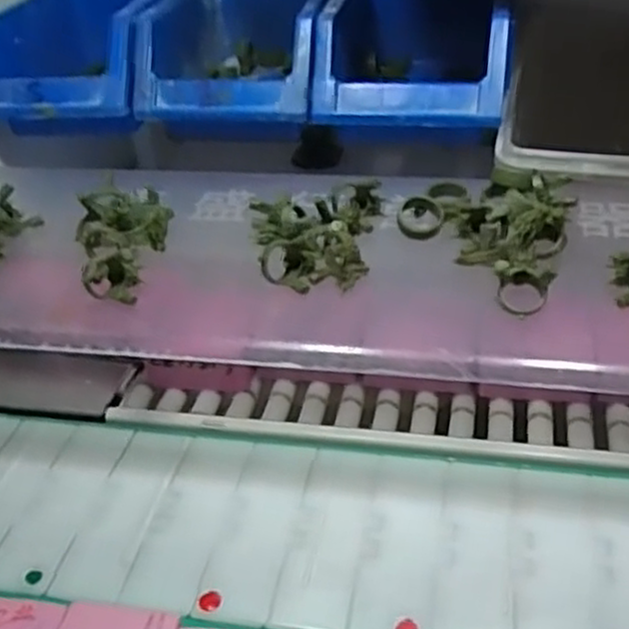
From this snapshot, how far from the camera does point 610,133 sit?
61.8 centimetres

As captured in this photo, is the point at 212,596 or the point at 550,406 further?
the point at 550,406

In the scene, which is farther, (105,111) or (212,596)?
(105,111)

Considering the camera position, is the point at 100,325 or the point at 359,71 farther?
the point at 359,71

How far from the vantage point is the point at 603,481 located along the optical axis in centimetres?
39.4

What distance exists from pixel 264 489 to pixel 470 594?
12.6 cm

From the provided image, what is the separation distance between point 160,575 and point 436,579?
5.44 inches

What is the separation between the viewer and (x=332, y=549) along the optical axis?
376 millimetres

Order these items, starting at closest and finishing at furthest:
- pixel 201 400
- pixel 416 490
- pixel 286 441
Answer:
1. pixel 416 490
2. pixel 286 441
3. pixel 201 400

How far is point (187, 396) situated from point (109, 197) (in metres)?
0.135

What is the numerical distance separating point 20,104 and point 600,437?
1.463 ft

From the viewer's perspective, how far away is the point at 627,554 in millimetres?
356

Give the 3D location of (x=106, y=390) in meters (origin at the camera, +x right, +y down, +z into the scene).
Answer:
(-0.137, 0.051, 0.500)

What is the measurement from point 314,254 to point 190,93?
0.589 feet

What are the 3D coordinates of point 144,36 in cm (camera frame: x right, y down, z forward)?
(-11.4, -18.7, 51.9)

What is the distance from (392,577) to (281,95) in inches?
12.48

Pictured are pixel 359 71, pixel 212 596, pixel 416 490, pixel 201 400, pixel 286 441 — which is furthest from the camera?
pixel 359 71

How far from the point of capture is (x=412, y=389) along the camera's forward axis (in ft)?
1.556

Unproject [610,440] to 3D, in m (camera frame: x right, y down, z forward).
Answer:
(0.173, 0.074, 0.427)

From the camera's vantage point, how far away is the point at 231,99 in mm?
508

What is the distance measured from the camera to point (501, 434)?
1.453 ft

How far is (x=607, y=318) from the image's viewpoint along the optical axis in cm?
44.6

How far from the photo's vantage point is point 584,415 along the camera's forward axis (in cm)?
44.3
